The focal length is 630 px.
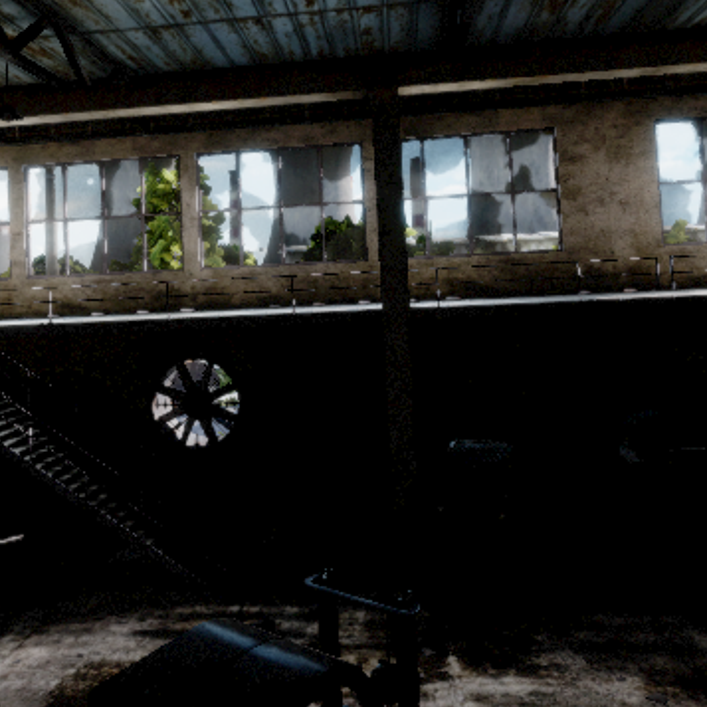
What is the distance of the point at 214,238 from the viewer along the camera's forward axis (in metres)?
31.0

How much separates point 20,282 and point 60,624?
801cm

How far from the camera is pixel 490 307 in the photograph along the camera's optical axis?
1118 centimetres

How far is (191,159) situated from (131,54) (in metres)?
2.49

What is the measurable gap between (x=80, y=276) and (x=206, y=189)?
1826cm

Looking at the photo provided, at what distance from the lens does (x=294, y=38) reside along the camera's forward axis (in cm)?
1190

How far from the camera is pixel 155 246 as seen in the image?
30966mm

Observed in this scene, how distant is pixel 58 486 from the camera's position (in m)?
9.84

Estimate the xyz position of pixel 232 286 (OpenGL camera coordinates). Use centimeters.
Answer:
(-270, 159, -1382)

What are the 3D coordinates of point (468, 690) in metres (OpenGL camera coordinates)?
(1.23, -3.60, -7.76)

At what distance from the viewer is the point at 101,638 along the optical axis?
8.98m

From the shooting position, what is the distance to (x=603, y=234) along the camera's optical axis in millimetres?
13192

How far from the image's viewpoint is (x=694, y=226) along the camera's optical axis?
57453mm

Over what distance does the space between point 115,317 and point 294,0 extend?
7065 mm

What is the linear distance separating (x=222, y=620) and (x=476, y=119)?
11427 millimetres

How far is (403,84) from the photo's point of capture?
1012cm

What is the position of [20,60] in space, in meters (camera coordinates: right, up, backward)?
(-5.26, 4.64, -9.14)
